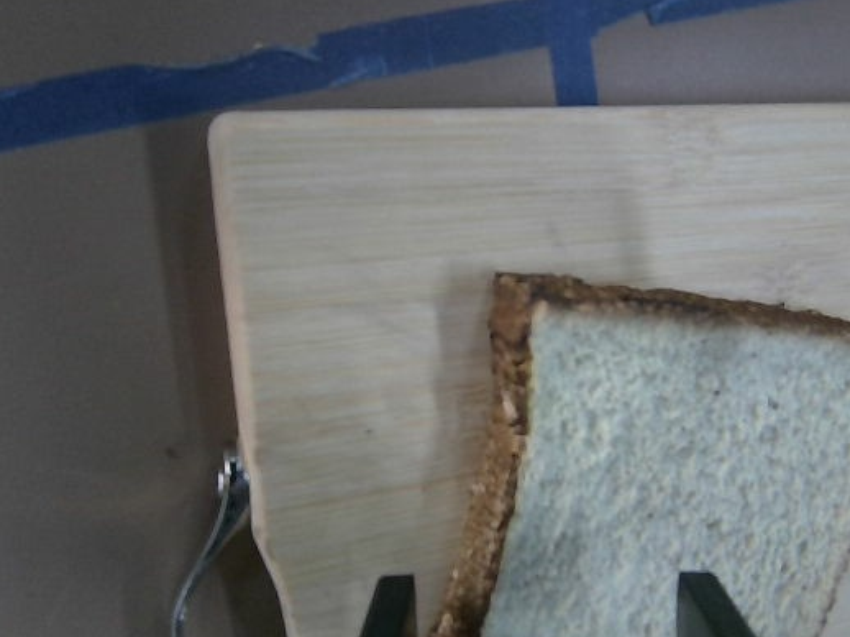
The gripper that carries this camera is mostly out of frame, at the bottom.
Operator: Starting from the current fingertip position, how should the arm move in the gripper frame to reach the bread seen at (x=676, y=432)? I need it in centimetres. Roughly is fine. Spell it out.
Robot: Right: three centimetres, up: four centimetres, forward: zero centimetres
